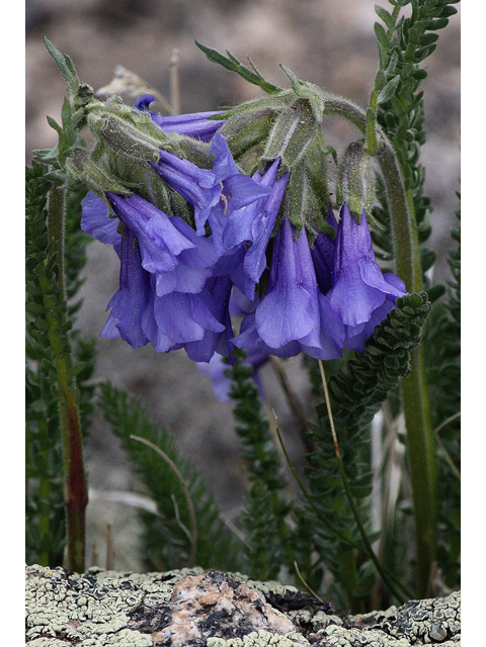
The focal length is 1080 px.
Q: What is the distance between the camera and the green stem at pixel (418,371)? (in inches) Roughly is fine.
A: Somewhere near 8 inches.
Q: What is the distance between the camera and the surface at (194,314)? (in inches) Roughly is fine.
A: Somewhere near 7 inches.
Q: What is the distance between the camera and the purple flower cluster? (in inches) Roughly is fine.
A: Somewhere near 7 inches.
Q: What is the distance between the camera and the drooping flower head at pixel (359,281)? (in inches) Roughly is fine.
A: Somewhere near 7 inches.
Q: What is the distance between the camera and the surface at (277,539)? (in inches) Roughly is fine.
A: Somewhere near 10 inches.
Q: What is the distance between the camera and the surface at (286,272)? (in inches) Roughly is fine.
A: Somewhere near 7 inches.
